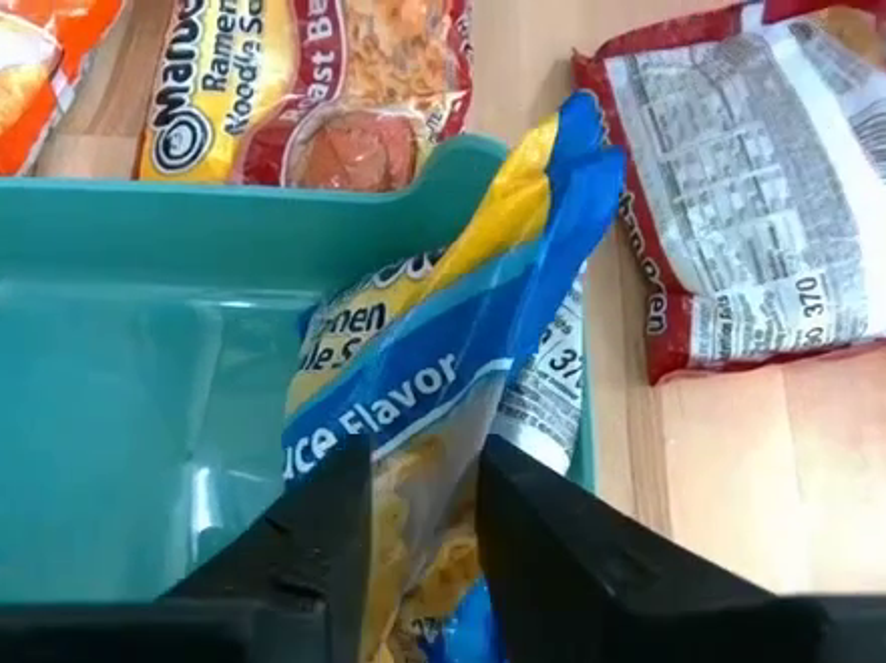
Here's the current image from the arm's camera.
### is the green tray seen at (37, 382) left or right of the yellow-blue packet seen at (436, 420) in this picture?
left

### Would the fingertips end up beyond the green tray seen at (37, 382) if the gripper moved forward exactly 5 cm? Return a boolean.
False

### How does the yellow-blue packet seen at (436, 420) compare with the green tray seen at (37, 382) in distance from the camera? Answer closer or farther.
closer

